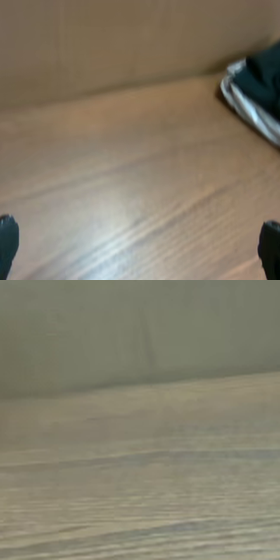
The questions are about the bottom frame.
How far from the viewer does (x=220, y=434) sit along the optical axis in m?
0.522

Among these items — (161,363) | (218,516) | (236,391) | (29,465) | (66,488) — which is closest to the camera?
(218,516)

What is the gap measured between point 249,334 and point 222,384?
0.209 feet

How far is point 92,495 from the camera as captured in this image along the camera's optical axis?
0.469 metres

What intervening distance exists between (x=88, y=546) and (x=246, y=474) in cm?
13.9

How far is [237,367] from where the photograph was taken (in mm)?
638

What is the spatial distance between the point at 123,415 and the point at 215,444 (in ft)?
0.410

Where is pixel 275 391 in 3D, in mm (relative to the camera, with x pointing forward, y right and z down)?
(579, 142, -30)

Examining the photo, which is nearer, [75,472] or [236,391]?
[75,472]

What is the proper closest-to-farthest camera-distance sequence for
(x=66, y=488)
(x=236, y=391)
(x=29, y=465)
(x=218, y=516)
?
(x=218, y=516), (x=66, y=488), (x=29, y=465), (x=236, y=391)

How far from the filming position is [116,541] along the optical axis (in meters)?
0.410

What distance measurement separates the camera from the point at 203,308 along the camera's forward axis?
1.993ft

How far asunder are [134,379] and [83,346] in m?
0.070

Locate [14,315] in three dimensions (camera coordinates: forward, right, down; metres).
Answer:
(0.637, -0.141, -0.119)

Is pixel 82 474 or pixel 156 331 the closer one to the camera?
pixel 82 474

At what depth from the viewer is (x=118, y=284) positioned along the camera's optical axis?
23.80 inches

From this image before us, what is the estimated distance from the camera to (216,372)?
25.34 inches

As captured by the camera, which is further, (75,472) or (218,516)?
(75,472)

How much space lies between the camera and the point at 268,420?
526 mm

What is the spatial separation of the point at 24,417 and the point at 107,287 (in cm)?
17.0

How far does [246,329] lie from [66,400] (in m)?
0.221

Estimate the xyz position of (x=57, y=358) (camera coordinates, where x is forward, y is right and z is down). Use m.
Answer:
(0.660, -0.095, -0.072)

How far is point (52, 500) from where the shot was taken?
0.474m
